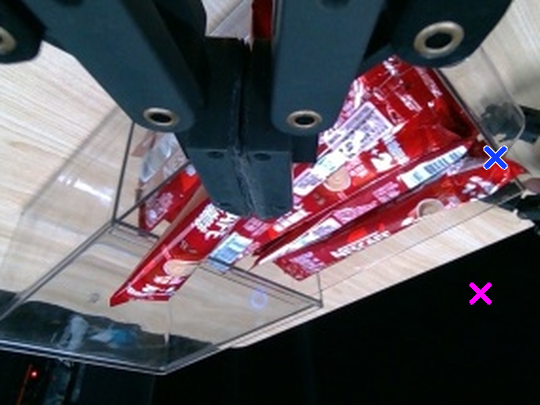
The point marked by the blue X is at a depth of nineteen centimetres.
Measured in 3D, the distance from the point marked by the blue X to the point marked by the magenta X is one hundred three centimetres.
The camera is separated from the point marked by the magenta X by one hundred seven centimetres.
